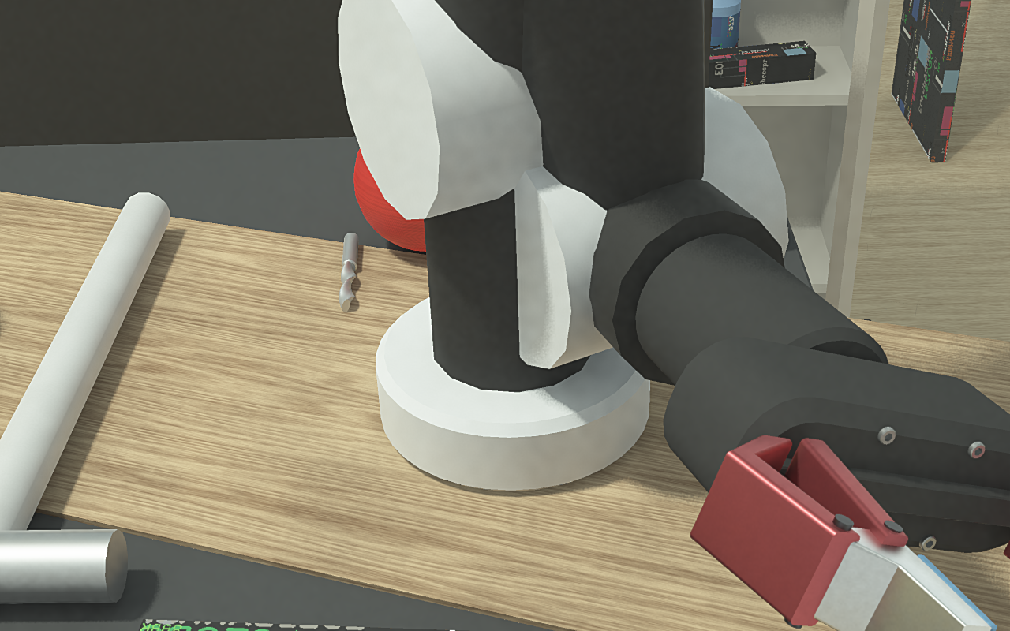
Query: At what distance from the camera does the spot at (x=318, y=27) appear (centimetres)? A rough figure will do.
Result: 111 cm
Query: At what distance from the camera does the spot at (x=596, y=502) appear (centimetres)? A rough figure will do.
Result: 55 cm
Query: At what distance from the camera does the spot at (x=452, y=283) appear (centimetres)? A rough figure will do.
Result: 53 cm
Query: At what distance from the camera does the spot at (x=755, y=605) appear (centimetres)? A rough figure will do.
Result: 49 cm
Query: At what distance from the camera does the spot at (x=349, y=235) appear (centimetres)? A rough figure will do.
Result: 72 cm
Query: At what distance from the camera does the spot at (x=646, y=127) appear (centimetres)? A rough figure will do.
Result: 46 cm
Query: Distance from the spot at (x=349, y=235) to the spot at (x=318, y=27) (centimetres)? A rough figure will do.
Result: 44 cm
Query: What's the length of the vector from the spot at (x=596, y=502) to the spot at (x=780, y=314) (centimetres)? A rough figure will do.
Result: 16 cm
